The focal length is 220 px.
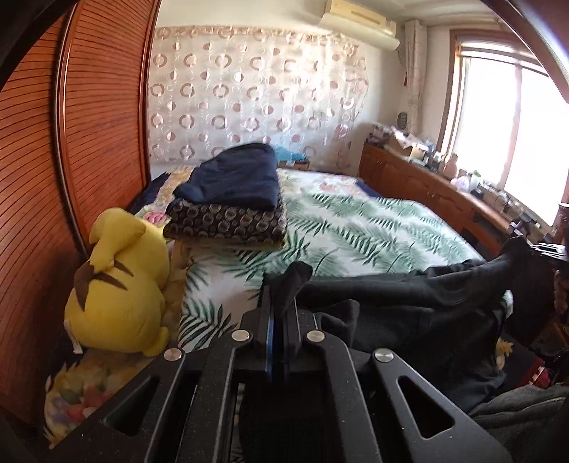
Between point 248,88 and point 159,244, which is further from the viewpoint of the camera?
point 248,88

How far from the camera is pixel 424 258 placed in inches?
14.60

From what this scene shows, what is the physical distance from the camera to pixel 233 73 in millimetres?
1597

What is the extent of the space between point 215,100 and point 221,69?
0.33m

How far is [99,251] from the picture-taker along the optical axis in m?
0.34

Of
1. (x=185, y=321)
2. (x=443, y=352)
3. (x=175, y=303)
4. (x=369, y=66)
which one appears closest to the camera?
(x=443, y=352)

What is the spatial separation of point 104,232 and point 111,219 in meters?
0.04

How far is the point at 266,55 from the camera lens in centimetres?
154.1

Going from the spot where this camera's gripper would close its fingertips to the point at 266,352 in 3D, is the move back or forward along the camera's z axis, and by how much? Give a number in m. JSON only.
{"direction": "back", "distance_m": 0.060}

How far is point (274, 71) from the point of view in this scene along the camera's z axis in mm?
1654

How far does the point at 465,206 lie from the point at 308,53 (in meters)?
1.94

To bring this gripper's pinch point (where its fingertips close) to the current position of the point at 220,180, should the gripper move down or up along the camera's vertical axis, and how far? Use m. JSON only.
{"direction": "up", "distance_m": 0.133}

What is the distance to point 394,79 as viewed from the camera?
69.75 inches

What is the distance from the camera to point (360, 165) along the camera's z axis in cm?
233.0

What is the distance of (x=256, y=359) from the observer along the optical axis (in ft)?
0.22

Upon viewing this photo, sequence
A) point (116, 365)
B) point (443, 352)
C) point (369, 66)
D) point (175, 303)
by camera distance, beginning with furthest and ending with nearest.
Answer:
point (369, 66)
point (175, 303)
point (116, 365)
point (443, 352)

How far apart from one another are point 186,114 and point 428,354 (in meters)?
2.29

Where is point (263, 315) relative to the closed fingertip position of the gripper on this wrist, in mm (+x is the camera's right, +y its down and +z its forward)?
(-6, -2, -40)

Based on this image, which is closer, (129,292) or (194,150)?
(129,292)

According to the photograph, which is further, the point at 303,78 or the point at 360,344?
the point at 303,78

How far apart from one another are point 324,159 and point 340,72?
1013mm

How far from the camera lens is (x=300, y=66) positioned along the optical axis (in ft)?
5.41

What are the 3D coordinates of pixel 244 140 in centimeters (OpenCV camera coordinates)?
(-34.2, -97.5, 200.2)

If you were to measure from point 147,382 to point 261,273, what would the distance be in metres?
0.25

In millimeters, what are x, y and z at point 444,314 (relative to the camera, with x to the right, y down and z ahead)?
(149, 68, 147)

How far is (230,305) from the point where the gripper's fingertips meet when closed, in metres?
0.14

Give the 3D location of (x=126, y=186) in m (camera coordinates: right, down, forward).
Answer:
(-0.764, -0.263, 0.884)
